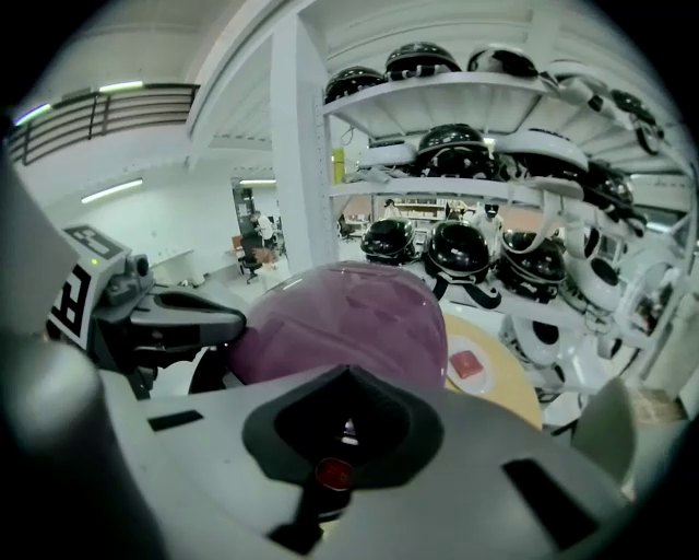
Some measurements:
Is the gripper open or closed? It looks closed on the purple object in front of it.
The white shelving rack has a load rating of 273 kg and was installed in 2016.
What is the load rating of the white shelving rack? The white shelving rack has a load rating of 273 kg.
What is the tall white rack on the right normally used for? It is used for storing things on its shelves.
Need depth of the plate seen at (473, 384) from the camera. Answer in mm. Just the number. 266
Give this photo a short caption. Gripper view of a workshop with shelves of black-domed gear
